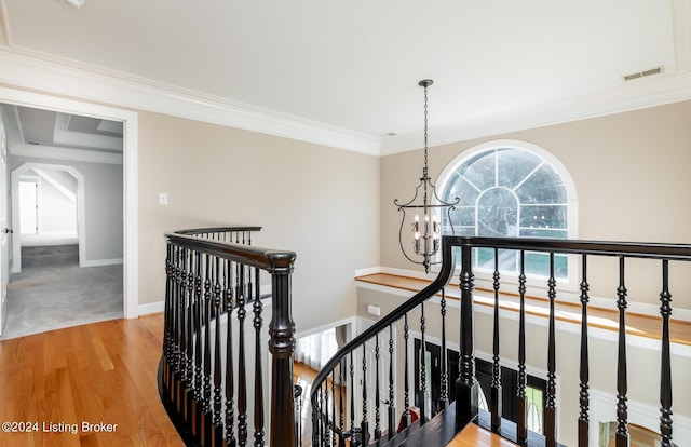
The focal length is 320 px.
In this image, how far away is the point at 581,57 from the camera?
9.52 feet

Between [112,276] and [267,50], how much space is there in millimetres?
5353

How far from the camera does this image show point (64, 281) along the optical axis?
534 cm

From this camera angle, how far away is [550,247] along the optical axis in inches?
53.7

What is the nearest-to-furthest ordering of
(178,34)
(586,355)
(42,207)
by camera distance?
(586,355) < (178,34) < (42,207)

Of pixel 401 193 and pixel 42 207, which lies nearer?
pixel 401 193

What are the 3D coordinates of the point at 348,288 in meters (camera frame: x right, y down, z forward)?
(0.05, 1.15, 5.61)

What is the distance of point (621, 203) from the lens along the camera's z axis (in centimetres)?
367

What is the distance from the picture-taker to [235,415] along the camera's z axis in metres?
3.00

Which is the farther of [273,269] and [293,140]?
[293,140]

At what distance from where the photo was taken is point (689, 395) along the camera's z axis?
2.87m

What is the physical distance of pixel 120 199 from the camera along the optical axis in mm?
7480

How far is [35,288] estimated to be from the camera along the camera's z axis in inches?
187

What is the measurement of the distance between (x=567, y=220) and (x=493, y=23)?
2824 mm

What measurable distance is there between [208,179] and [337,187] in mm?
2168

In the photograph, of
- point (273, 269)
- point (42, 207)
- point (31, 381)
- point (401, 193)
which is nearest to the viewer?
point (273, 269)

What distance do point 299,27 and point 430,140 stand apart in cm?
345

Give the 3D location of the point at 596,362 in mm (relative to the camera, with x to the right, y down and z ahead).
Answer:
(2630, 1453, 3338)

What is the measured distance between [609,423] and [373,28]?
4.46 m

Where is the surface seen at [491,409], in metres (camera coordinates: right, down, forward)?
(0.76, 0.97, 1.66)

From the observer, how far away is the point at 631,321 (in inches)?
135

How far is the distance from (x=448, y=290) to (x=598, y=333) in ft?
5.92

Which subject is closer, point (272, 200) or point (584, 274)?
point (584, 274)
